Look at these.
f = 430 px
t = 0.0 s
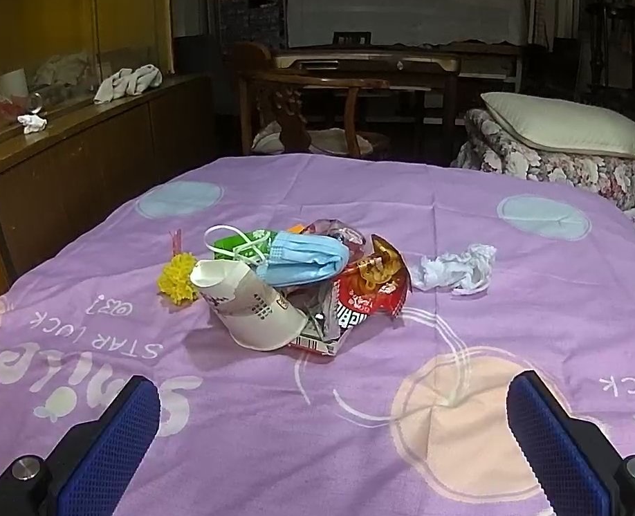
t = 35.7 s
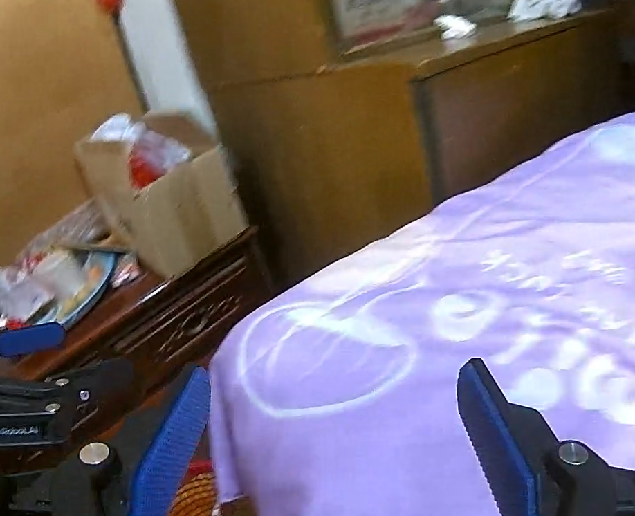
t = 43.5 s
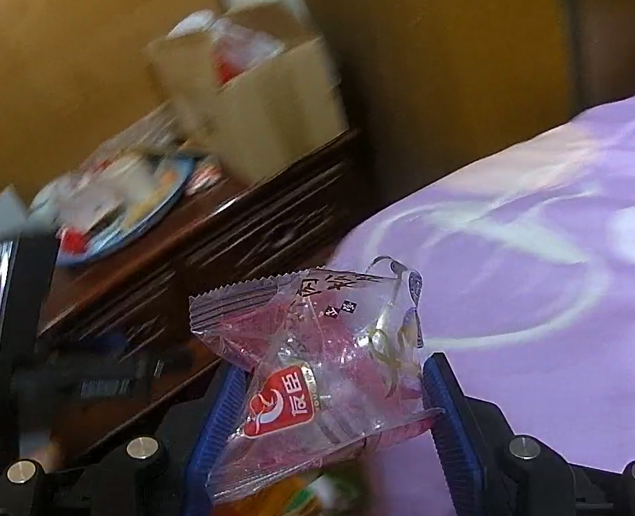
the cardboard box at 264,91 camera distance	59 cm
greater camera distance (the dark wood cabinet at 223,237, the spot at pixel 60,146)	the spot at pixel 60,146
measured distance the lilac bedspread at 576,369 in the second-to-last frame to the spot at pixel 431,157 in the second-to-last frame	33 cm
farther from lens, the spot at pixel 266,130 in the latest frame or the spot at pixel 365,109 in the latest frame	the spot at pixel 365,109 in the latest frame
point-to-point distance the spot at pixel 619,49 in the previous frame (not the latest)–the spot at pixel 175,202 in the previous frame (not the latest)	139 cm
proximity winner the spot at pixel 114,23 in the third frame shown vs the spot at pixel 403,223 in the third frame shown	the spot at pixel 403,223 in the third frame shown
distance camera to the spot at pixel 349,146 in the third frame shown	73 cm
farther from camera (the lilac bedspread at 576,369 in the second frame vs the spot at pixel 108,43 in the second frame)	the spot at pixel 108,43 in the second frame
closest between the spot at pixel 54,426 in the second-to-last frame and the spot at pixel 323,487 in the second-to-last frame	the spot at pixel 54,426 in the second-to-last frame
